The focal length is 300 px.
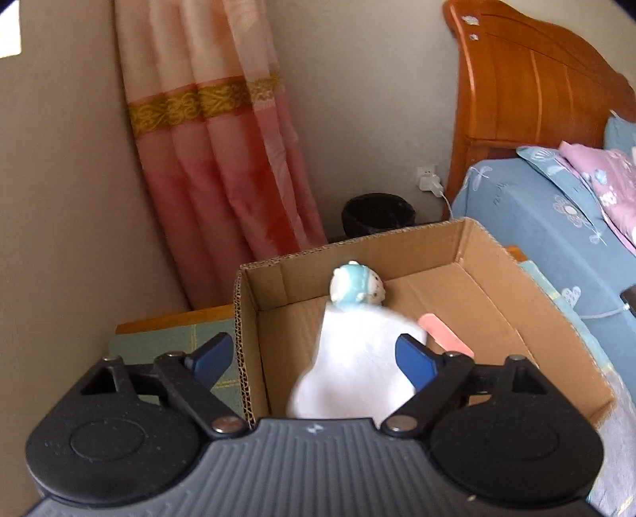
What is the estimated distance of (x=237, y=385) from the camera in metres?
0.251

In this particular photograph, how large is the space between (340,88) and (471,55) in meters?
0.458

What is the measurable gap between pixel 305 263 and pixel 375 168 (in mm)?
876

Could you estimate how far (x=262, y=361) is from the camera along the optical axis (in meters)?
0.253

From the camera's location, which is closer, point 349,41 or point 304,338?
point 304,338

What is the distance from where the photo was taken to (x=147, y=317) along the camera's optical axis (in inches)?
17.18

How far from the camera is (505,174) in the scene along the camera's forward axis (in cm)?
77.4

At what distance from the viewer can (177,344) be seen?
11.25 inches

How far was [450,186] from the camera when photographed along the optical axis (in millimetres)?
1021

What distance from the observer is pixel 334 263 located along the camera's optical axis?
284 mm

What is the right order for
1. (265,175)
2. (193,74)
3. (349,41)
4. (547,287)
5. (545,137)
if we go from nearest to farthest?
(547,287) → (193,74) → (265,175) → (349,41) → (545,137)

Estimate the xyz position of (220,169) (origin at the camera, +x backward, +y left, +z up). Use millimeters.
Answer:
(-523, 178, 187)

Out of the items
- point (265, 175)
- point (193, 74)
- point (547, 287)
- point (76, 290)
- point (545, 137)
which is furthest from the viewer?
point (545, 137)

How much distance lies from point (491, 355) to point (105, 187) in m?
0.533

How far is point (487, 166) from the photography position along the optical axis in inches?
32.40

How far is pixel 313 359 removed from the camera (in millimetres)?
251

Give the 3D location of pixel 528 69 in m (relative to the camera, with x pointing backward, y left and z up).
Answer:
(-0.687, -0.792, 0.733)

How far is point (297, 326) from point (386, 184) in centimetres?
94.3

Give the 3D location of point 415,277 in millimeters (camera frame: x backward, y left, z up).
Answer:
(-318, -113, -11)

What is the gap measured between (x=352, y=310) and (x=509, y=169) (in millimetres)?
899

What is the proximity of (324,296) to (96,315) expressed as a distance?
0.925 ft

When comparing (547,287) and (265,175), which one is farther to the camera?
(265,175)

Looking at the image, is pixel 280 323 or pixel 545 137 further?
pixel 545 137
